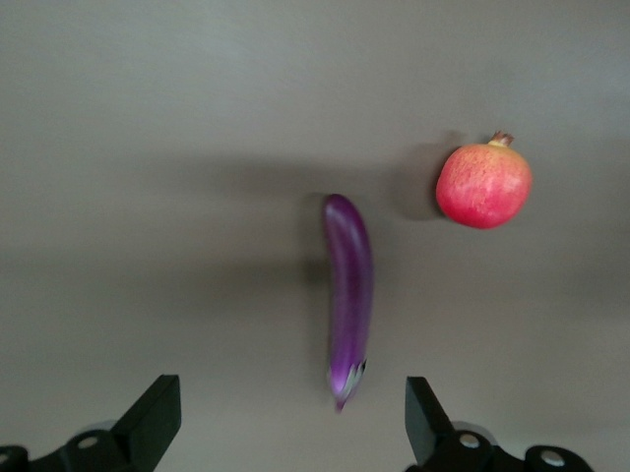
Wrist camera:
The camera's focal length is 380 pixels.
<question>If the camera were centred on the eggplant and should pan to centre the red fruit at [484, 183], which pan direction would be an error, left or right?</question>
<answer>left</answer>
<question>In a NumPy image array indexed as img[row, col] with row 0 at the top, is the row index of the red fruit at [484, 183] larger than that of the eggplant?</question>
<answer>no</answer>
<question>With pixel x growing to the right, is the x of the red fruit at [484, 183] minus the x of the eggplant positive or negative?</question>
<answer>positive</answer>
